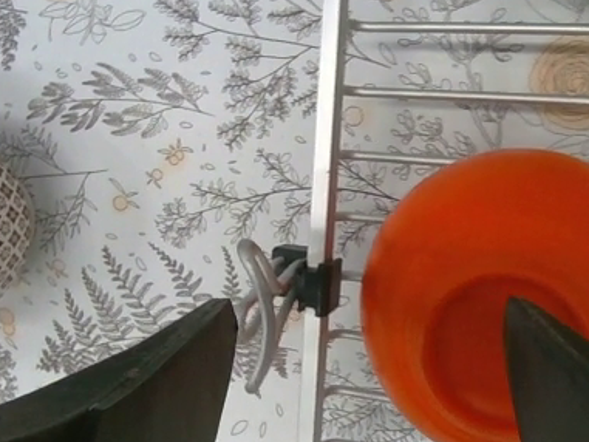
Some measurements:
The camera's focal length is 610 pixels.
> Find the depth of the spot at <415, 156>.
261 millimetres
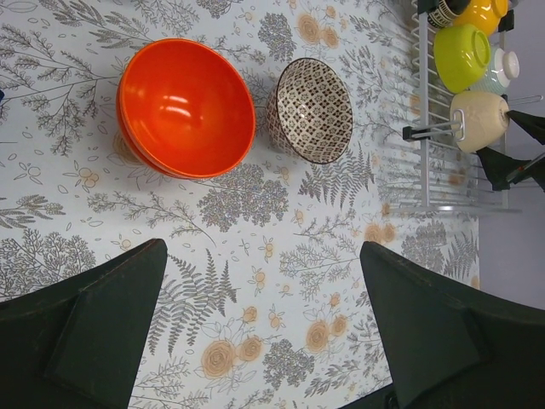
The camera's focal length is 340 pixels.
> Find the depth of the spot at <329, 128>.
413 millimetres
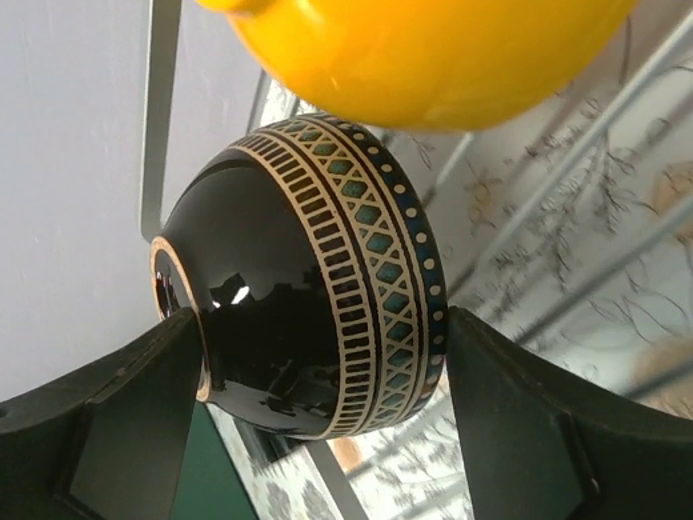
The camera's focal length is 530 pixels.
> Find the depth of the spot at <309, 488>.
393 millimetres
